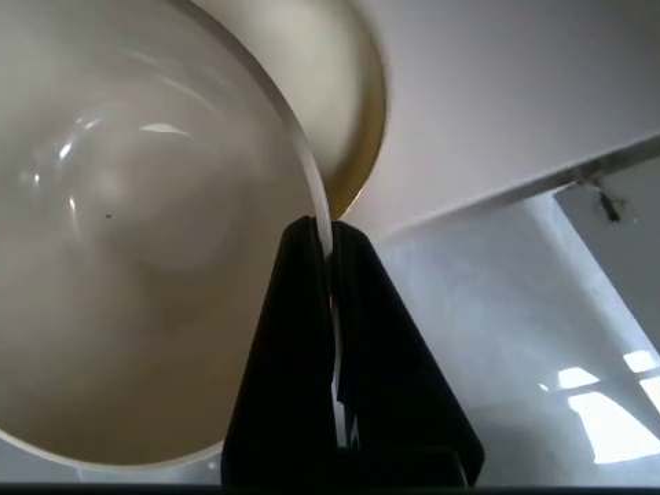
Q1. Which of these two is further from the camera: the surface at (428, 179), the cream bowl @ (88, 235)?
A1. Looks like the surface at (428, 179).

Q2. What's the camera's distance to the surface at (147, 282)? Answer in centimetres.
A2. Roughly 18.8 cm.

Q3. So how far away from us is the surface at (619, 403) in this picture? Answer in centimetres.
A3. I'd say 58.6 cm.

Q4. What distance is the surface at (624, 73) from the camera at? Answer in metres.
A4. It's about 0.237 m away.

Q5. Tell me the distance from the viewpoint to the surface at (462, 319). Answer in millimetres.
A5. 626 mm.

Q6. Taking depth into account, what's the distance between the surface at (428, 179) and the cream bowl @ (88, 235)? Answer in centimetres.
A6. About 17.2 cm apart.

